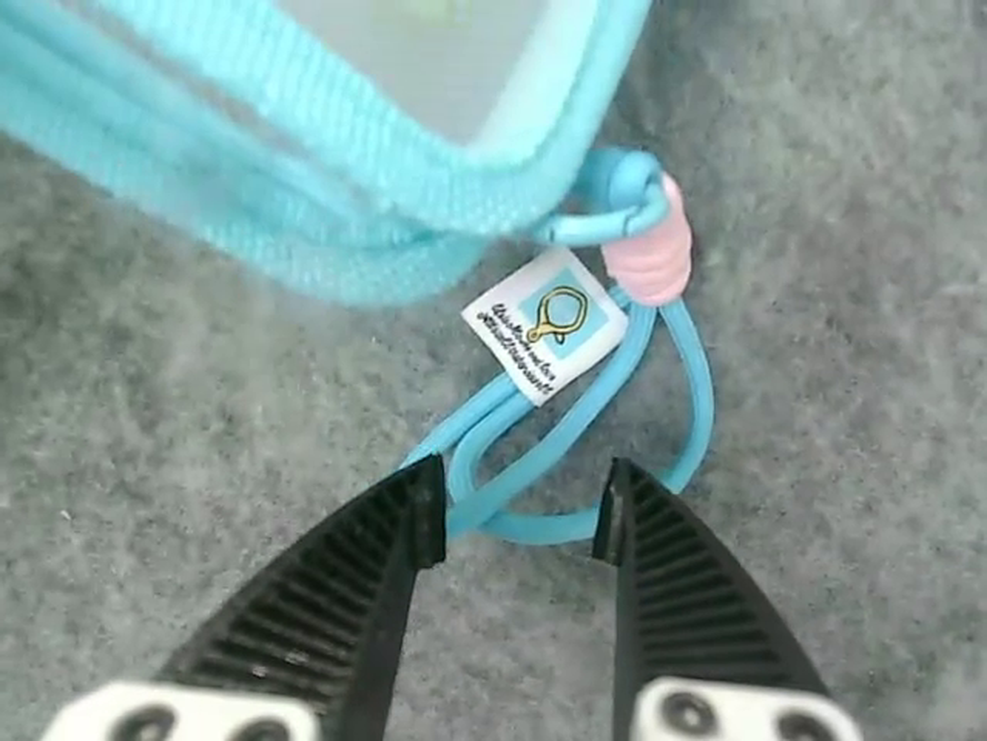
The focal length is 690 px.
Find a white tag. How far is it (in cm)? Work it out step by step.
Position in the image: (549, 323)
Edges: (499, 361), (598, 282)
Size in pixels = √((598 - 499)² + (361 - 282)²) = 127 px
True size ≈ 3.0 cm
Distance = focal length × true size / size in pixels = 690 × 3.0 / 127 = 16.3 cm
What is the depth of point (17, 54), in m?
0.079
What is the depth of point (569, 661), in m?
0.163
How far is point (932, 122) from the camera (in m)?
0.181
